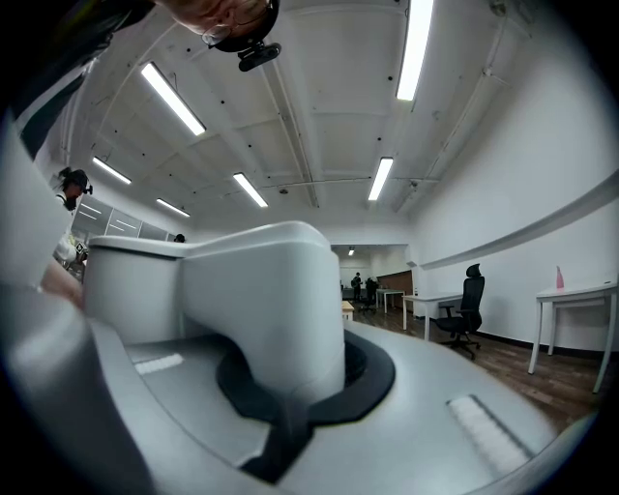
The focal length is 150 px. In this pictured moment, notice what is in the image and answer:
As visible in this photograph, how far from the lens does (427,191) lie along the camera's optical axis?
105.27 inches

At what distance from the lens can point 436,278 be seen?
102.39 inches

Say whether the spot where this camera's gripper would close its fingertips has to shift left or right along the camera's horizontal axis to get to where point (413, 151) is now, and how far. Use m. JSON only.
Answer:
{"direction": "right", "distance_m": 1.774}

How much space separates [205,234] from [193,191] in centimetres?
158.8

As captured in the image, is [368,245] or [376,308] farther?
[376,308]

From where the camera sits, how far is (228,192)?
3.952m

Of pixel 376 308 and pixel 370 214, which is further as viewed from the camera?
pixel 376 308

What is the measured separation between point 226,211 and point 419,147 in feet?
18.716

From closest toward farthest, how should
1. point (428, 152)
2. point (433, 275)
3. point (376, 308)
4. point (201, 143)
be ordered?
point (428, 152)
point (201, 143)
point (433, 275)
point (376, 308)

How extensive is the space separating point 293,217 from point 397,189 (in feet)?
9.547

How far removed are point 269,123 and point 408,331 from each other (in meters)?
4.496

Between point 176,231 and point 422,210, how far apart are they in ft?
26.092

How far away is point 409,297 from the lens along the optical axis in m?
2.379

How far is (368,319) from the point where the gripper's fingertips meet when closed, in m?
4.261

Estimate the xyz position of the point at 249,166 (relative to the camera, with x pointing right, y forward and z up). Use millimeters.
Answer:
(-1387, 2813, 1683)

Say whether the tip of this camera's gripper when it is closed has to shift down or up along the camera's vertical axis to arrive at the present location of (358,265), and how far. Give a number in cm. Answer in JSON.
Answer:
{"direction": "down", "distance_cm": 73.0}

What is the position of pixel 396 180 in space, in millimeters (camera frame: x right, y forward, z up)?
(1825, 2812, 1403)

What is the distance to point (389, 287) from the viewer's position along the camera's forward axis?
510.1cm

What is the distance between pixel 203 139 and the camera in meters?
2.130

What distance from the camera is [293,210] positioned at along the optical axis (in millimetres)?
4332

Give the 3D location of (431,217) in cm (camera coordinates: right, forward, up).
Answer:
(258.5, 264.1, 58.9)

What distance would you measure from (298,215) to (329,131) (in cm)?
255.4

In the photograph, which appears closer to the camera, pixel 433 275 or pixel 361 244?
pixel 433 275

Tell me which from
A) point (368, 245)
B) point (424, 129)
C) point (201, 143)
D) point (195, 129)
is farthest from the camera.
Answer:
point (368, 245)

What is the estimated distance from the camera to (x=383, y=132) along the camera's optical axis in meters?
1.883

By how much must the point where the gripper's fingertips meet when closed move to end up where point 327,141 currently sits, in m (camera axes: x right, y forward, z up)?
(0.258, 2.126, 1.837)

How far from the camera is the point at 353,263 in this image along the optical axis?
5259 millimetres
